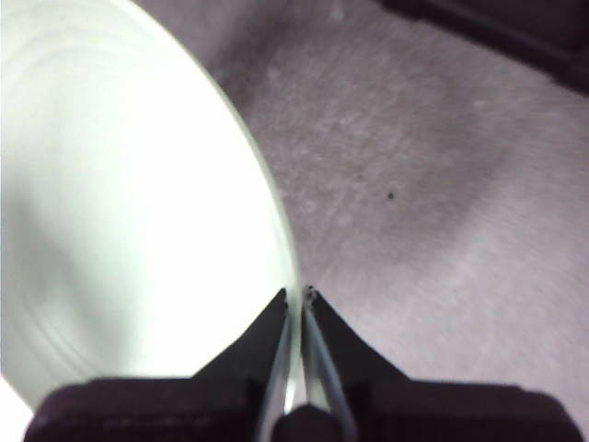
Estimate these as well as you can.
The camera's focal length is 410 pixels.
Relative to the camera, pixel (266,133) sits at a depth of 11.5 inches.
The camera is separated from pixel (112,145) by 6.8 inches.
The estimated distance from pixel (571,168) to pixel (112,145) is 10.0 inches.
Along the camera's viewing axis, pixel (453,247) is 10.7 inches out.
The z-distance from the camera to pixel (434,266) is 10.9 inches.
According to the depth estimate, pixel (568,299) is 10.2 inches from the camera.
